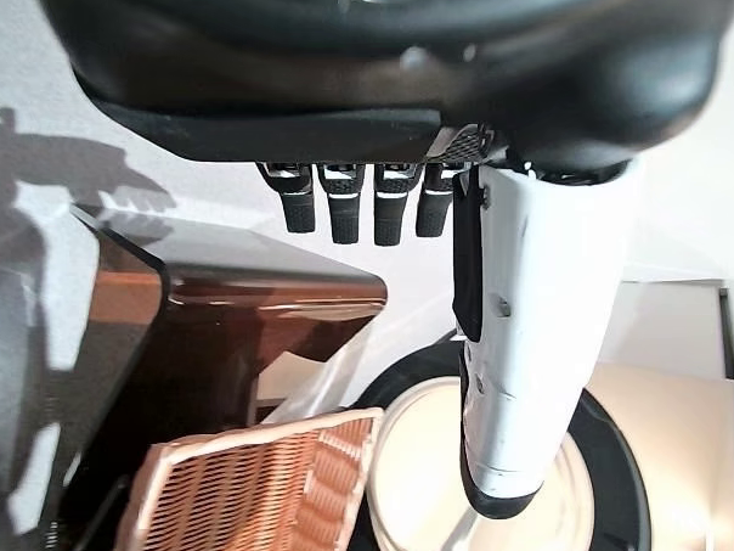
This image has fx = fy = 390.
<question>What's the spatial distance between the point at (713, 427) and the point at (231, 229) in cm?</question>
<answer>~111.3 cm</answer>
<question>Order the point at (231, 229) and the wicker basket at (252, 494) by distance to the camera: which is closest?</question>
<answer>the wicker basket at (252, 494)</answer>
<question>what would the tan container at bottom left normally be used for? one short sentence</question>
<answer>It's a basket, normally used for holding or carrying small items.</answer>
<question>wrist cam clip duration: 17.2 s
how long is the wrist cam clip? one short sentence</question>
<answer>The wrist cam clip is 17.2 s long.</answer>
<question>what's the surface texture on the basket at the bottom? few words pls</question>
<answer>woven wicker-style weave</answer>
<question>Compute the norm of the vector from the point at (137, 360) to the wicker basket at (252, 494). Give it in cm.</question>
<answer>~18.6 cm</answer>
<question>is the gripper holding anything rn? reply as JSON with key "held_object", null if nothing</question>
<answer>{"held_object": null}</answer>
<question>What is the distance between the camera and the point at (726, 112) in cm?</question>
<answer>~124.0 cm</answer>
